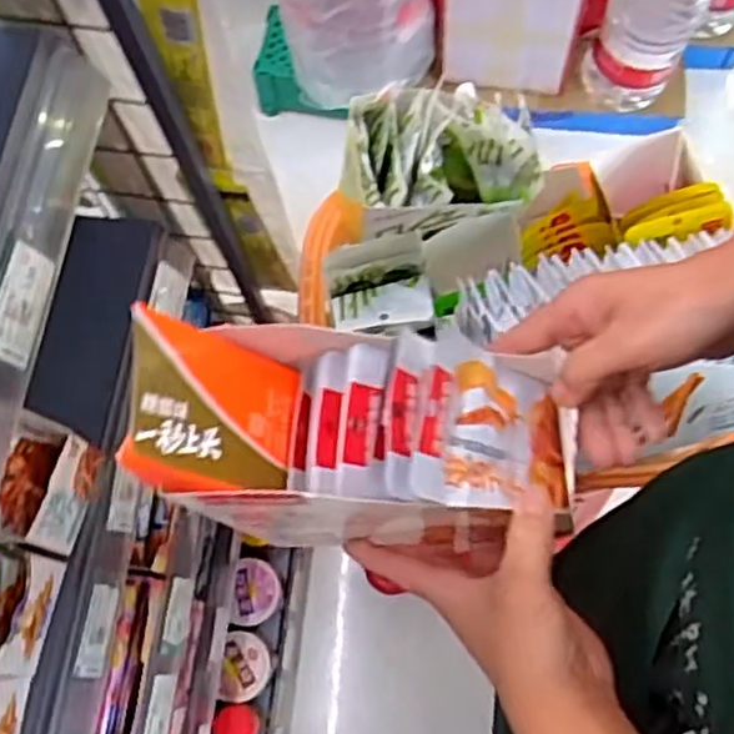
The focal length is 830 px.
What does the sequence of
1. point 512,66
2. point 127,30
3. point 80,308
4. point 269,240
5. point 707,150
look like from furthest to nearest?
point 707,150 → point 512,66 → point 269,240 → point 80,308 → point 127,30

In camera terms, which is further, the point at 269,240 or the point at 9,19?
the point at 269,240

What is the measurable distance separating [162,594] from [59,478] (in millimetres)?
280

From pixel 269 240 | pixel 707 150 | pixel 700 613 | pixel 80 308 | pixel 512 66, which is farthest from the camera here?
pixel 707 150

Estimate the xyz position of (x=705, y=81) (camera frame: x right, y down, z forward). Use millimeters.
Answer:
(684, -576, 1633)

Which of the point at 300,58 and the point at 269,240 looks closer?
the point at 269,240

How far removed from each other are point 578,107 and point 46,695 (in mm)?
1367

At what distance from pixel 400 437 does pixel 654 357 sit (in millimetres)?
122

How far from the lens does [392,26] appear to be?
1326mm

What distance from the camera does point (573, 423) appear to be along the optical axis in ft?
1.353

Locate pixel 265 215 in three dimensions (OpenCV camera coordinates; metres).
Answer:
(-0.086, -0.129, 0.696)

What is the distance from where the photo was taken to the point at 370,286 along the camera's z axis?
0.754 meters

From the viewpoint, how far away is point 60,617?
1.872ft

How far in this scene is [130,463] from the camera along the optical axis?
34.4cm

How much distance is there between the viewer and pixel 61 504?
543 millimetres

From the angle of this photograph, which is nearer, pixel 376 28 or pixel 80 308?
pixel 80 308

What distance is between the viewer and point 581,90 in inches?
60.08

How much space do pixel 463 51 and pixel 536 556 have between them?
1.242 meters

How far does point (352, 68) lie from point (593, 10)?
0.489 m

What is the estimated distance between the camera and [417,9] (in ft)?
4.337

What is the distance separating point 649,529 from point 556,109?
4.032 feet

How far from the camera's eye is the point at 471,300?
63.9cm

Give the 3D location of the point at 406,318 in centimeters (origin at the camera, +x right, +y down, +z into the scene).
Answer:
(3.4, -4.2, 71.2)
